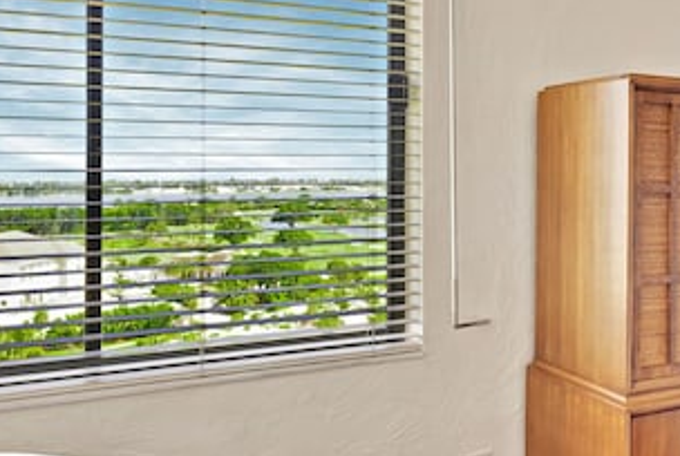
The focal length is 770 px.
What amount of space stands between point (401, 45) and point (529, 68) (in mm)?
421

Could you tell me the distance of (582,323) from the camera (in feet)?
6.97

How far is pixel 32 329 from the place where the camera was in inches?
76.8

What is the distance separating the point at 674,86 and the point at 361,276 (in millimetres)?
1014

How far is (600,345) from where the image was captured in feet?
6.71

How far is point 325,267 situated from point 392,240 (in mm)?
215

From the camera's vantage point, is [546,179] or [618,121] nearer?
[618,121]

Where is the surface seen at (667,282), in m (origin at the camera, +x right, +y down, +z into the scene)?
(0.88, 0.15, 1.97)

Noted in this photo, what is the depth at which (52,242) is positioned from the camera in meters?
1.95

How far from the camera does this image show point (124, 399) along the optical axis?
200cm

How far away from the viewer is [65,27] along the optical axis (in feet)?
6.34

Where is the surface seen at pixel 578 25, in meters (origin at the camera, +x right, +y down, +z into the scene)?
(0.78, -0.66, 2.39)

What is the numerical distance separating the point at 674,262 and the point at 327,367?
3.24 feet

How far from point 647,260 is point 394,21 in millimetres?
1018

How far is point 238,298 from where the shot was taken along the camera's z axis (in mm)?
2116

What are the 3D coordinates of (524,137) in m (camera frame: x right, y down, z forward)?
(0.58, -0.28, 2.34)

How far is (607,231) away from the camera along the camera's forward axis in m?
2.00

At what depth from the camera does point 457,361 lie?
7.55 feet

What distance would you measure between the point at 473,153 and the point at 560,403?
778mm
